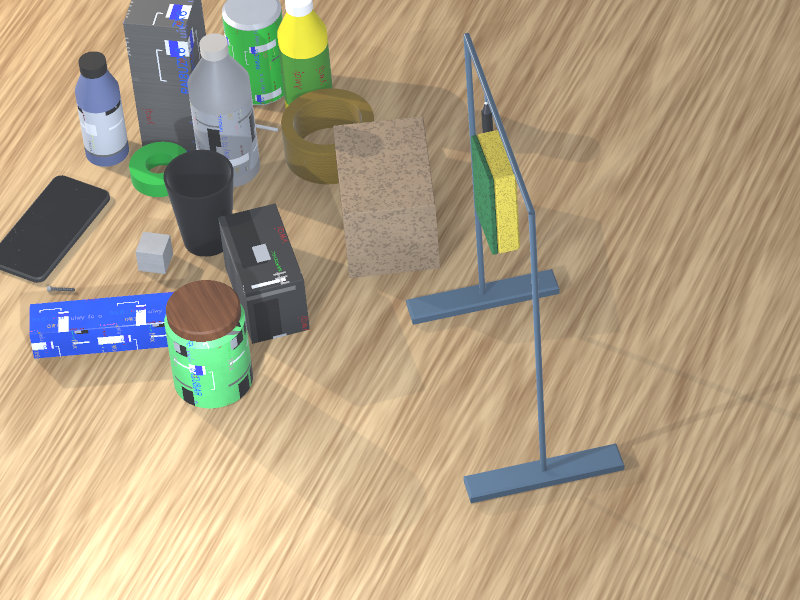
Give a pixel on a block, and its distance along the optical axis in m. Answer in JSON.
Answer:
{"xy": [154, 252], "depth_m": 3.804}

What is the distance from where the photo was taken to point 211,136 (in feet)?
12.642

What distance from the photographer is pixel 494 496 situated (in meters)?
3.577

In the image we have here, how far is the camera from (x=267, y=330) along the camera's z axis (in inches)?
147.12

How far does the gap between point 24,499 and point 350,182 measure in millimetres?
487

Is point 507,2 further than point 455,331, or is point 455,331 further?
point 507,2

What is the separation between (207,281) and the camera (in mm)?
3650

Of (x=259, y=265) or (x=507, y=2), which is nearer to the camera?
(x=259, y=265)

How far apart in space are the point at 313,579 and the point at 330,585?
1.9 centimetres

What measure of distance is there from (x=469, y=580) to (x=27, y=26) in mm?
979

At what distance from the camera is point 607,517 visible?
3556 millimetres

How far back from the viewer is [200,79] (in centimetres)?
381.3

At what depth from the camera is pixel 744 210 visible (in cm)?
383.7

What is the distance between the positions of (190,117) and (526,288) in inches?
17.17

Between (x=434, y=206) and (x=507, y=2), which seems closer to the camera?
(x=434, y=206)

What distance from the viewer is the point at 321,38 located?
12.789 ft

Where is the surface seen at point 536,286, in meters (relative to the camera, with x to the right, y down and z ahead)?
(0.130, -0.013, 3.388)

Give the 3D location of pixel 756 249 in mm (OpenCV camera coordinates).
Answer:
(381, -54, 3796)
